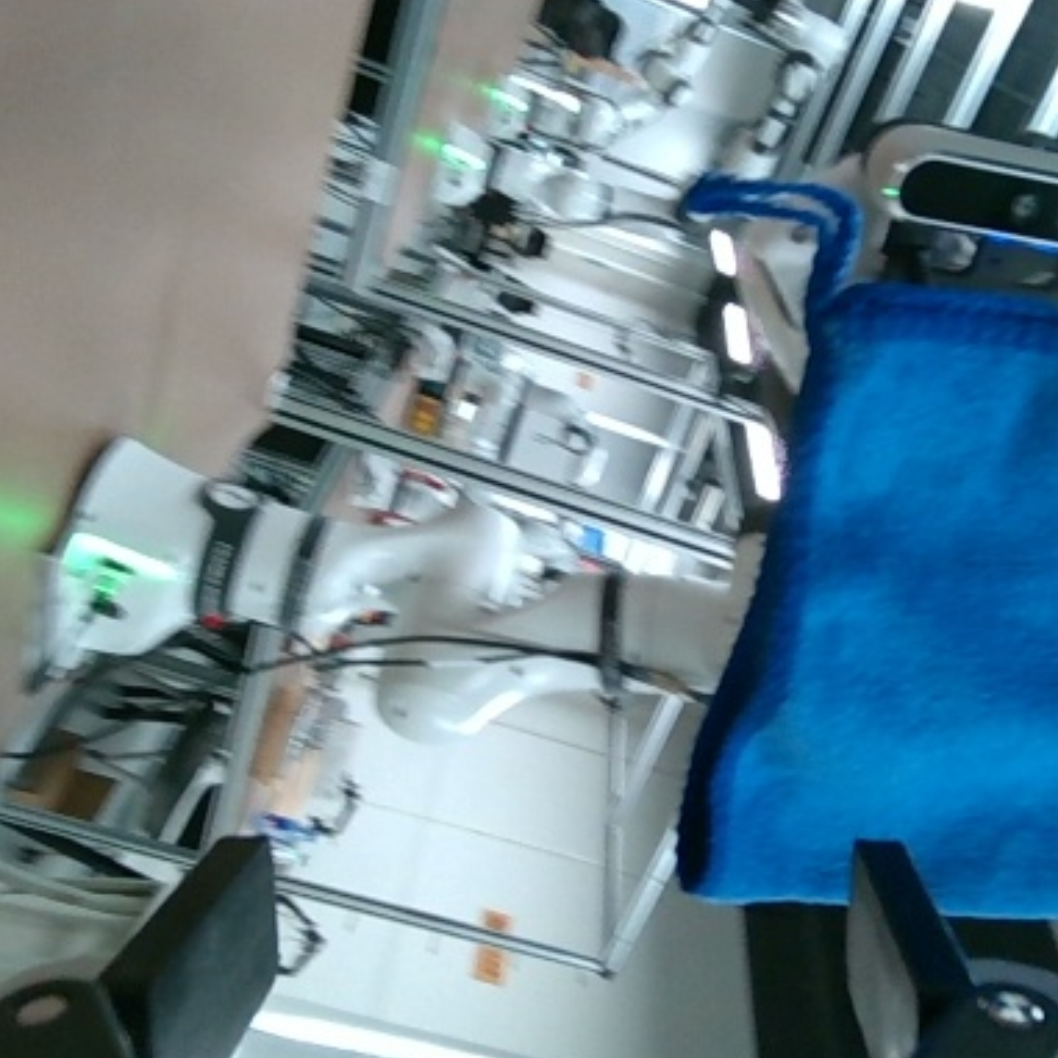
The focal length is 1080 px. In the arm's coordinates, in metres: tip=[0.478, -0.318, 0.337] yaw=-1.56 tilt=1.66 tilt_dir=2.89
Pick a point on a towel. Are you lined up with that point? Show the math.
Towel: pixel (1014, 659)
Spot straight below the gripper: left of the image
Error right in the image: about 0.028 m
Error up in the image: about -0.082 m
Image right, in the arm's axes = (cos(yaw), sin(yaw)) = (cos(-1.56), sin(-1.56)) = (0.011, -1.000)
Image up, in the arm's axes = (-sin(yaw), cos(yaw)) = (1.000, 0.011)
Move = error right * image right + error up * image up = 0.028 * (0.011, -1.000) + (-0.082) * (1.000, 0.011) = (-0.082, -0.029) m
Goal = tip + move = (0.478, -0.318) + (-0.082, -0.029) = (0.396, -0.347) m
Distance to move = sqrt((-0.082)^2 + (-0.029)^2) = 0.087 m
Lined up (within 0.02 m)? 0.087 >= 0.02, so no
